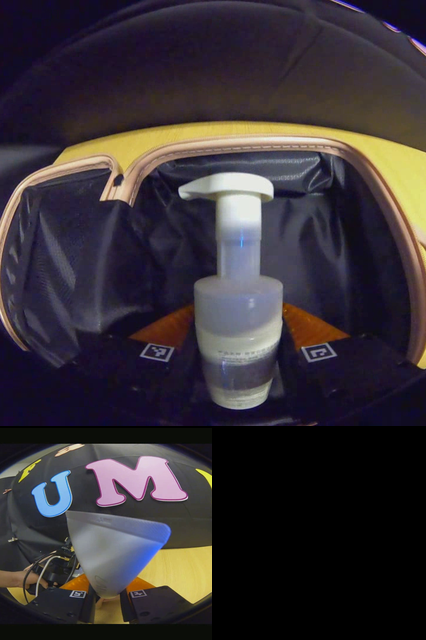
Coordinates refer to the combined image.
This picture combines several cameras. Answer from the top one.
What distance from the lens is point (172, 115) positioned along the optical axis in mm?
267

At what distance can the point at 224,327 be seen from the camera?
0.07 m

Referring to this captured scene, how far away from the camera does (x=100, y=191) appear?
0.529 ft

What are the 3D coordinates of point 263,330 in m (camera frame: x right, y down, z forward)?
(0.021, 0.064, 0.073)

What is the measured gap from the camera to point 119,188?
14.8 cm

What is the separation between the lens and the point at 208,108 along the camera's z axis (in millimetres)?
252

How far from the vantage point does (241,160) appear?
0.538 feet

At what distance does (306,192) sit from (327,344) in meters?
0.16

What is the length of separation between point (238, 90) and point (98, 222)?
9.27 inches

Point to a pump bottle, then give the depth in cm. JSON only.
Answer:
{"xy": [239, 295], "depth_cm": 8.1}

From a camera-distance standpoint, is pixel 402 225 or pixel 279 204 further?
pixel 279 204

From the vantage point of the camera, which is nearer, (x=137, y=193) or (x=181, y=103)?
(x=137, y=193)

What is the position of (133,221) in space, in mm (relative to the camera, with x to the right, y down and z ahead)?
(-66, 8, 149)

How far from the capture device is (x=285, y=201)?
190 mm

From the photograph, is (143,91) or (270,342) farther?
(143,91)

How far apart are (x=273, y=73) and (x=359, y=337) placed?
288 millimetres

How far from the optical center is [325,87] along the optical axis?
6.71 inches

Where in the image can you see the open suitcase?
[275, 236]

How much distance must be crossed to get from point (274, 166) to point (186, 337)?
16.4 centimetres
